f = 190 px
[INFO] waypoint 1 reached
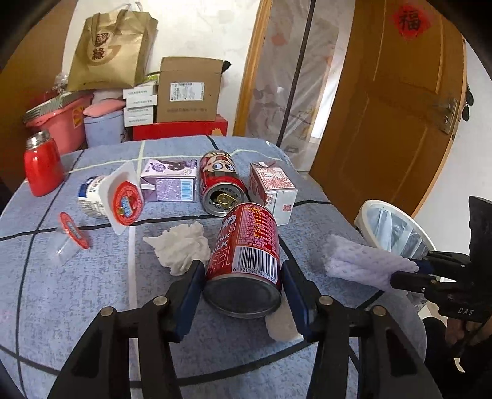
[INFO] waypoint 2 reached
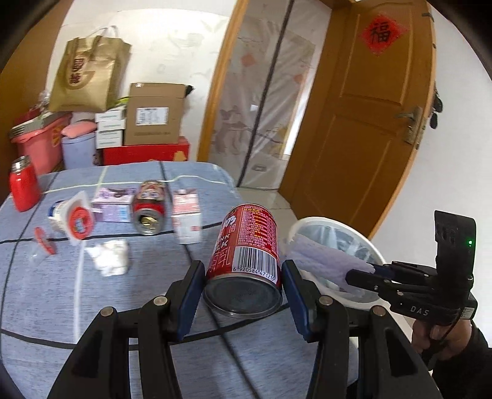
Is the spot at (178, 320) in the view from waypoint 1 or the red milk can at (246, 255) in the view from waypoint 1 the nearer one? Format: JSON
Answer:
{"answer": "spot at (178, 320) in the view from waypoint 1"}
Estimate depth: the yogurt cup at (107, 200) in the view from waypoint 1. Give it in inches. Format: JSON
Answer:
{"answer_in": 5.8}
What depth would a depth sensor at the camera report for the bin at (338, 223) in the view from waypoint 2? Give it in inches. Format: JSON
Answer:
{"answer_in": 16.3}
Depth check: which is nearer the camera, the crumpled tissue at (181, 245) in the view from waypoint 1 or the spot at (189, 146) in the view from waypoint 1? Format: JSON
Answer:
{"answer": "crumpled tissue at (181, 245) in the view from waypoint 1"}
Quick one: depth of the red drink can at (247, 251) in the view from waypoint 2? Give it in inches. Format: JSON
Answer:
{"answer_in": 4.5}
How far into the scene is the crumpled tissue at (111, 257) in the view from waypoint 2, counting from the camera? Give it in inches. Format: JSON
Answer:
{"answer_in": 6.6}
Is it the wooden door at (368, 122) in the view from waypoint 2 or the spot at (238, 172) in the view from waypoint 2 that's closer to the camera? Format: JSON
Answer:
{"answer": "wooden door at (368, 122) in the view from waypoint 2"}
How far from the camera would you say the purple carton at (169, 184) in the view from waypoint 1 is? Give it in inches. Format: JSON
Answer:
{"answer_in": 8.3}
